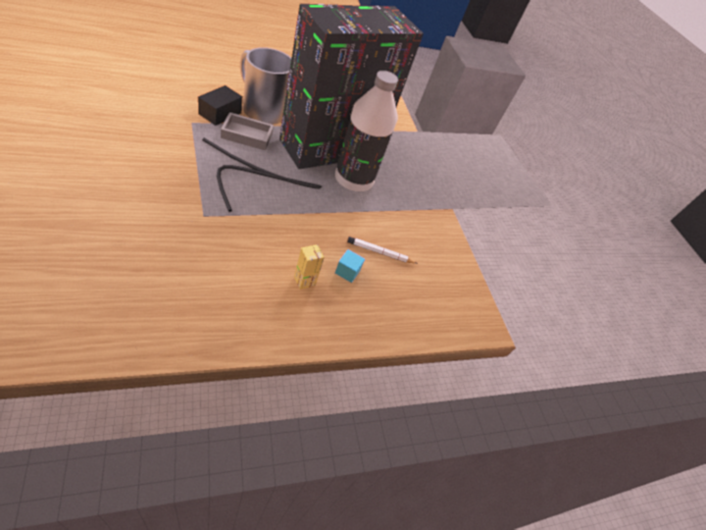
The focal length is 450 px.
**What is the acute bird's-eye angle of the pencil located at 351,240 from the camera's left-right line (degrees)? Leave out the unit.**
13

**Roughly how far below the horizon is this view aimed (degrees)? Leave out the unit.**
49

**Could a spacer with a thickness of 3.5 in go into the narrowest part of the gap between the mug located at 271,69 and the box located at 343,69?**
no

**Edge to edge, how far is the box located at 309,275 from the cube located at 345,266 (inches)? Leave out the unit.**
1.3

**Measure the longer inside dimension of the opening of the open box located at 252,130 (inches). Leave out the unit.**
2.6

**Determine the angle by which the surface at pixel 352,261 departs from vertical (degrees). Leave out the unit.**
89

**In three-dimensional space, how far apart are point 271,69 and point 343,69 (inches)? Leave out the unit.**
8.9

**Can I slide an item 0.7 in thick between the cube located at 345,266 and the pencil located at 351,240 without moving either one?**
yes

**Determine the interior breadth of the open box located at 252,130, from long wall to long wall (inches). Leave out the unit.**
1.6

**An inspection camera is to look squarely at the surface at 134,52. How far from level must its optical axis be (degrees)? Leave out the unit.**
90

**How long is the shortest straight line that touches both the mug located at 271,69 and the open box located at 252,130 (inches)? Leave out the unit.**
0.8

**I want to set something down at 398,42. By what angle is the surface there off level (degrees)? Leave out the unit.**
90

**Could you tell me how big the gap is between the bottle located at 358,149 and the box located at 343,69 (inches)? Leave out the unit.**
0.2

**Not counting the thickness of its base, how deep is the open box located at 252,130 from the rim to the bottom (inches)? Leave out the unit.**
0.6

